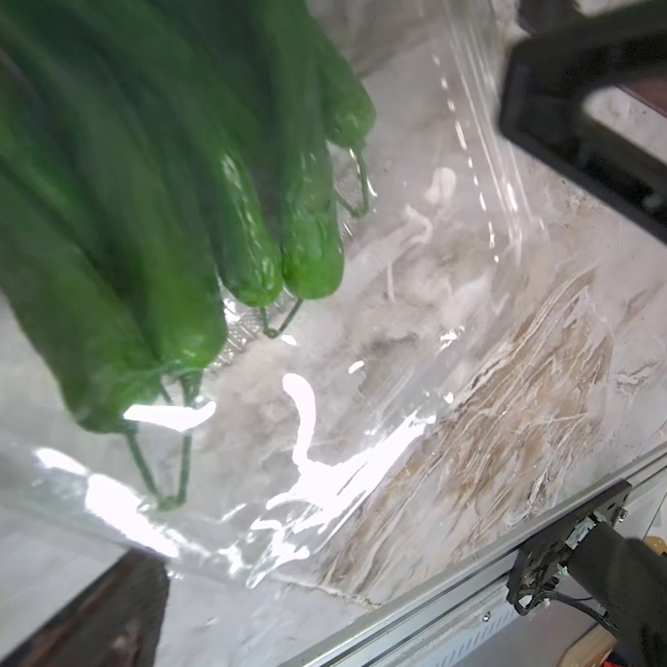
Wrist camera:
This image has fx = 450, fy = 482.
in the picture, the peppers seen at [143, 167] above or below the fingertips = above
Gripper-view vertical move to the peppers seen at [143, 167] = up
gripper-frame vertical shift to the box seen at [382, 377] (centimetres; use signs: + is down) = 4
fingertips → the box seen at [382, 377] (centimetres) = 12
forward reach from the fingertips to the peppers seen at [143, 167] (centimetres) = 4
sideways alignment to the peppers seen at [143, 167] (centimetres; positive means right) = -6
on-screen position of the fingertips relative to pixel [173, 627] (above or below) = above
